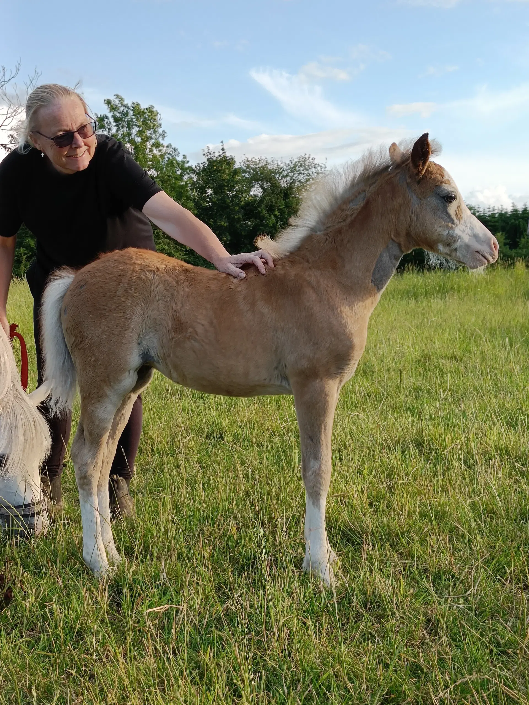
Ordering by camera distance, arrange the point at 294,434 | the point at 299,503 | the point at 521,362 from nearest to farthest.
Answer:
the point at 299,503, the point at 294,434, the point at 521,362

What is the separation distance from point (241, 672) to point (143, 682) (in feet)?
1.09

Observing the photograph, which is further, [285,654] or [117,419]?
[117,419]

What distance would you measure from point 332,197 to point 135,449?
1.95m

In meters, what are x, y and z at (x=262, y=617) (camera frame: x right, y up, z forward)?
(-0.01, -1.05, 2.04)

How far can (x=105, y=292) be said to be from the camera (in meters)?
2.49

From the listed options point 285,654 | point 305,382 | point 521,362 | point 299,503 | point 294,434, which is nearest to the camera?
point 285,654

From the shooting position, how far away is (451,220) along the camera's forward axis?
8.30 feet

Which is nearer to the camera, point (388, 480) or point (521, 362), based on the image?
point (388, 480)

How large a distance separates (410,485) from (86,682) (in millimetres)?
1992

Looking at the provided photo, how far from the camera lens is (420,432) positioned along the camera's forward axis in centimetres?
383

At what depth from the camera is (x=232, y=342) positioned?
244 cm

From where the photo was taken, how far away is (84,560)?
2.51 meters

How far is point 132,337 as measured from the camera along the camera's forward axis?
2473 millimetres

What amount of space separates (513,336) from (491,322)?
749mm

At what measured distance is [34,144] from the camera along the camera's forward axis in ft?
8.84

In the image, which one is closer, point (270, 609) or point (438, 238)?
point (270, 609)

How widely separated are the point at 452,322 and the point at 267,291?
225 inches

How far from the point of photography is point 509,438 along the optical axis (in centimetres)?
357

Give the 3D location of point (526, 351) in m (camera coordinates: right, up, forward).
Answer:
(3.00, 0.01, 5.88)

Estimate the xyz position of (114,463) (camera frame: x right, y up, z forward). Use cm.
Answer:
(-94, -70, 322)

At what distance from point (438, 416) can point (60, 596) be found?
2.95m

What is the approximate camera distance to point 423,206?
2.52 m
